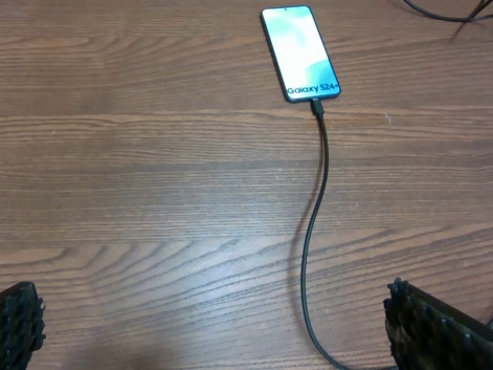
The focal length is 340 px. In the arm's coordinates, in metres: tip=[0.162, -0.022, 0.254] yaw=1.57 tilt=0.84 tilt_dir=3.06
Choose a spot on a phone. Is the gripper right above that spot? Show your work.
Phone: at (307, 75)
Where the gripper would land: (179, 314)
Gap right in the image ≈ 0.157 m
Gap up in the image ≈ 0.295 m
Image right, in the arm's axes = (cos(yaw), sin(yaw)) = (cos(1.57), sin(1.57)) = (0.001, 1.000)
Image up, in the arm's axes = (-sin(yaw), cos(yaw)) = (-1.000, 0.001)
Move = gap right * image right + gap up * image up = 0.157 * (0.001, 1.000) + 0.295 * (-1.000, 0.001) = (-0.295, 0.157) m
Target = tip + move = (0.162, -0.022) + (-0.295, 0.157) = (-0.133, 0.135) m
Distance to move = sqrt((-0.295)^2 + 0.157^2) = 0.334 m
Lined up (within 0.02 m)? 0.334 >= 0.02, so no
